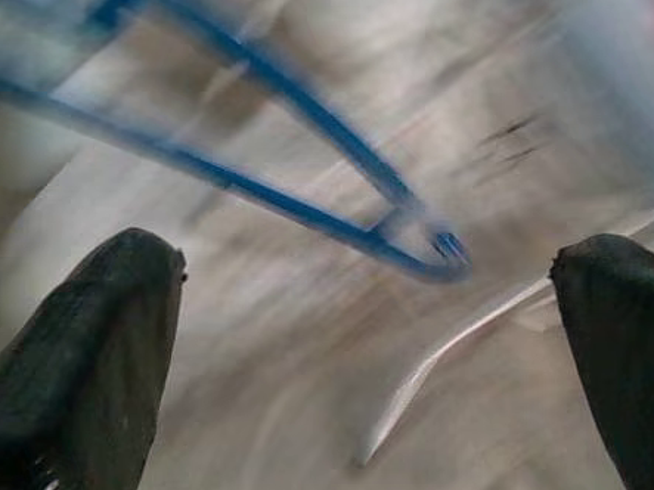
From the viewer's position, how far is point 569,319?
9.7 centimetres

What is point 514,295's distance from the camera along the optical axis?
0.822m

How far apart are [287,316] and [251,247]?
128 millimetres

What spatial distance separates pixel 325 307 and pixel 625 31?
699 mm

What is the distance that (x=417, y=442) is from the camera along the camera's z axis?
935 mm

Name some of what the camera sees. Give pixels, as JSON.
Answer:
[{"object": "blue hanger", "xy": [328, 123]}]

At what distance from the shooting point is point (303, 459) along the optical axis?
2.814 ft

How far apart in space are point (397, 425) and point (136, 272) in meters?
0.905

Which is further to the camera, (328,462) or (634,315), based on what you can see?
(328,462)

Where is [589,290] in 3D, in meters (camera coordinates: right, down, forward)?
(0.040, 0.007, 0.090)

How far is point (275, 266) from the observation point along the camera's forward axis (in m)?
0.980

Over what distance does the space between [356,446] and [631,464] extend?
0.858 metres

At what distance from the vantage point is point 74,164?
0.918 meters

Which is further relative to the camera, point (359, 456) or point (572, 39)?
point (359, 456)

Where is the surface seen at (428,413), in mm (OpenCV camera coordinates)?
(164, 274, 968)

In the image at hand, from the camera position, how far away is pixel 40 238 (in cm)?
85.9

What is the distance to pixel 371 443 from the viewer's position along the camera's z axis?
0.871 metres
